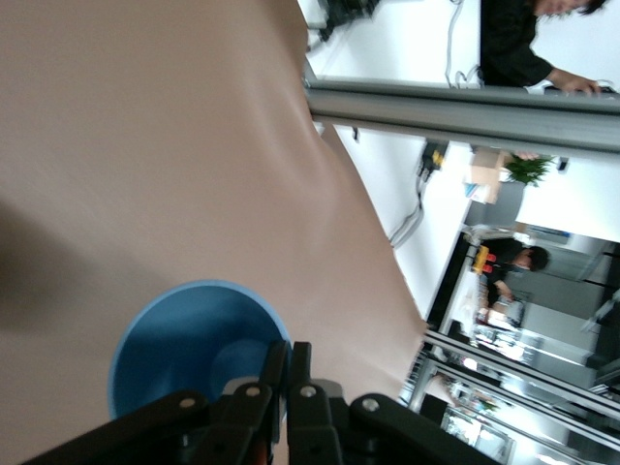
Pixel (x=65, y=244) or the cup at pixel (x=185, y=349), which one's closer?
the cup at pixel (x=185, y=349)
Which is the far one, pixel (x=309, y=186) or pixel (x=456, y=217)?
pixel (x=456, y=217)
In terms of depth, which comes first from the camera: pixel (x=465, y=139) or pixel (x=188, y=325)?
pixel (x=188, y=325)
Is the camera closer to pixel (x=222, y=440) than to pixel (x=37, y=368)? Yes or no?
yes
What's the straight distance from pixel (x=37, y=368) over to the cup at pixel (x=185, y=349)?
6.1 inches
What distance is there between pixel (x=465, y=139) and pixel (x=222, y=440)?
14.9 inches
